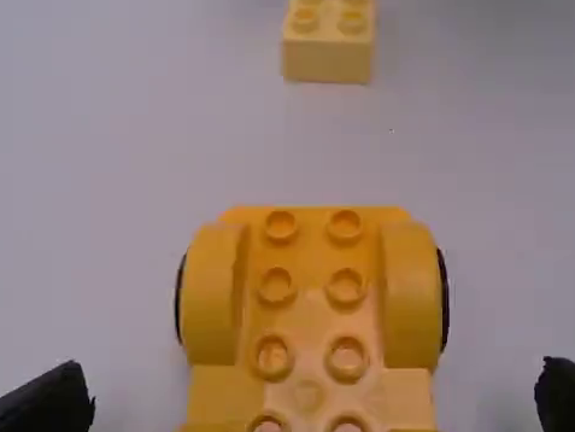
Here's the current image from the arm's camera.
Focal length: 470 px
With respect to the gripper tips, the lateral displacement of the yellow lego block seen at [328, 47] is 5 mm right.
The photo places the yellow lego block seen at [328, 47] at a depth of 163 mm.
